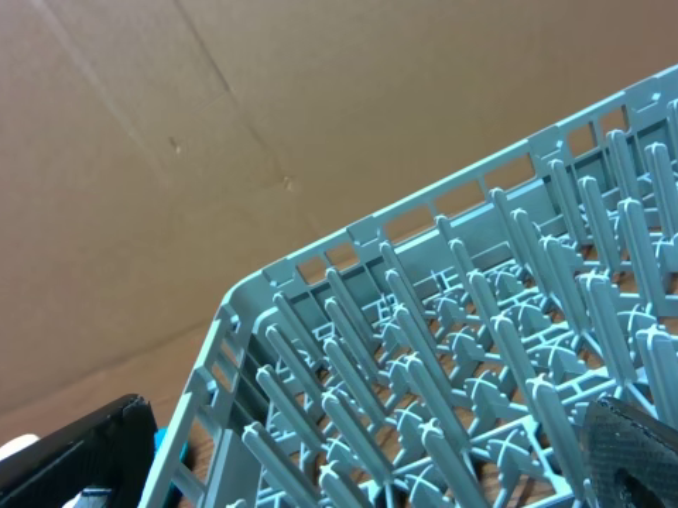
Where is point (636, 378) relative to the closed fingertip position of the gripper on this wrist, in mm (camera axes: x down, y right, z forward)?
(38, 167, 159)

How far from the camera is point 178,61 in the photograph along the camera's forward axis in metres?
0.55

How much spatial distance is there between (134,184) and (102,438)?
600 millimetres

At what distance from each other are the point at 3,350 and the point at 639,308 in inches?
34.53

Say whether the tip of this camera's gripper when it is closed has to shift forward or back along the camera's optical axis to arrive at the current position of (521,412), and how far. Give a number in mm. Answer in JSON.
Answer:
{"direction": "forward", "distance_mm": 193}

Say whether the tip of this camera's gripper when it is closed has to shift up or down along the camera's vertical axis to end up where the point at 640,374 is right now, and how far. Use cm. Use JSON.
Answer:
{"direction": "down", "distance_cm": 3.7}

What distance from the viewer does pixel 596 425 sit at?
0.288 ft

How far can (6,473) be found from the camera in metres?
0.06

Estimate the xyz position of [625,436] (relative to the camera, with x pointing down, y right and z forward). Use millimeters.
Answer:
(32, 51, 78)

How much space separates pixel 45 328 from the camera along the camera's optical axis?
0.73m

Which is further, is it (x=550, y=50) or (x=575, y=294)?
(x=550, y=50)

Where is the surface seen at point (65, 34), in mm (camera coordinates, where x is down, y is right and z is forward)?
(-254, -315, 545)

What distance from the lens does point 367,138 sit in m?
0.57

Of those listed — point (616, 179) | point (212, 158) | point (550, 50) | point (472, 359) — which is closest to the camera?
point (472, 359)

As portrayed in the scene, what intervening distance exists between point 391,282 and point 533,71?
0.33 metres

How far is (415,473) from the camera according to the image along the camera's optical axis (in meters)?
0.28

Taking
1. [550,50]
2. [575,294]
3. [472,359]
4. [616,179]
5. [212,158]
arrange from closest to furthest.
[575,294] → [472,359] → [616,179] → [550,50] → [212,158]

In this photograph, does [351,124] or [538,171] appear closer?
[538,171]

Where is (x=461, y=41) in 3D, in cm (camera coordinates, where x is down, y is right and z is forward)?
(-24.6, 14.2, 51.9)

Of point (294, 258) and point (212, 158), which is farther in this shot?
point (212, 158)

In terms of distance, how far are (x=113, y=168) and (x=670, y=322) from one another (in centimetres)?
62.7

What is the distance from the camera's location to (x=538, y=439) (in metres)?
0.26

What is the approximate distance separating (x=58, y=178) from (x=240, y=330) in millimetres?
379

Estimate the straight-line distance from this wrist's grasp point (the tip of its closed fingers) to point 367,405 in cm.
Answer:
25.8

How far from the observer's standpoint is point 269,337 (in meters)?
0.42

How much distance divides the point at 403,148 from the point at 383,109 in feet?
0.18

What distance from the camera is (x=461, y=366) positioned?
0.35 m
